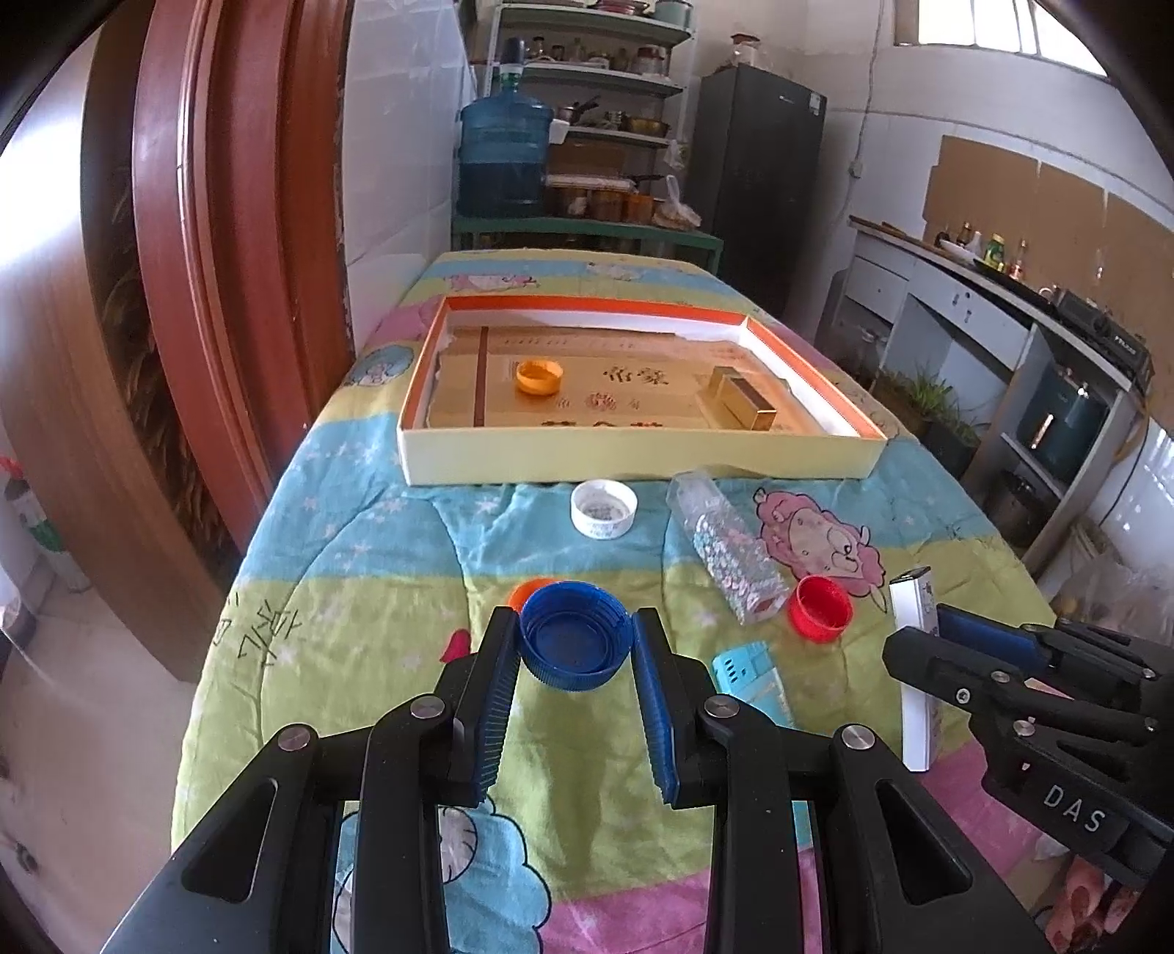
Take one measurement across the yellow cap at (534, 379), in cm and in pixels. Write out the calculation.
True size ≈ 3.1 cm
Edge pixels: (513, 379), (562, 379)
Size in the image = 562 − 513 = 49 px
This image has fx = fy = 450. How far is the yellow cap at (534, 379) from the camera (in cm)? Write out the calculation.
Depth = focal length × true size / size in the image = 450 × 3.1 / 49 = 28.5 cm
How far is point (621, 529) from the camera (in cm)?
20.7
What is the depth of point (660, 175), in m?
1.87
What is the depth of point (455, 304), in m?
0.37
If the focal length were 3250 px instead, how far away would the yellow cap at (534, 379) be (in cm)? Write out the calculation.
Depth = focal length × true size / size in the image = 3250 × 3.1 / 49 = 205.6 cm
